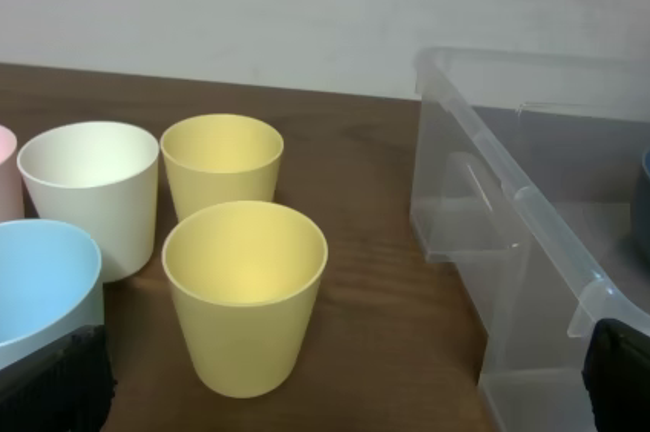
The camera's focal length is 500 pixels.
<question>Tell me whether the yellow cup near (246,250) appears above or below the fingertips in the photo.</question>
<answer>Above</answer>
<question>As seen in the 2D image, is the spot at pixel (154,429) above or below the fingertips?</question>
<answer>Below</answer>
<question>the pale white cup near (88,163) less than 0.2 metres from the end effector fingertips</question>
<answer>No</answer>
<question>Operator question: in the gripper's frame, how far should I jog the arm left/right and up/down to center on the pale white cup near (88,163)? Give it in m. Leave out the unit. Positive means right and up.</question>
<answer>[-0.164, -0.065]</answer>
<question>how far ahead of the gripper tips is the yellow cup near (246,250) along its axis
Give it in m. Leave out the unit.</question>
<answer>0.155</answer>
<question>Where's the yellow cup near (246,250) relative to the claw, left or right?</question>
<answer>left</answer>
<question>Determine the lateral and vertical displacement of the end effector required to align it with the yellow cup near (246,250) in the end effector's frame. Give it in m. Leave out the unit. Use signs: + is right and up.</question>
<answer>[-0.051, -0.086]</answer>
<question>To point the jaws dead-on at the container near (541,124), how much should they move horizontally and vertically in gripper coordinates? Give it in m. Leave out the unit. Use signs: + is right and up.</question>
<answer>[0.166, -0.072]</answer>
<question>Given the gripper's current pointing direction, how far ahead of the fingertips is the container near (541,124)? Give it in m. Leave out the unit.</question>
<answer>0.313</answer>
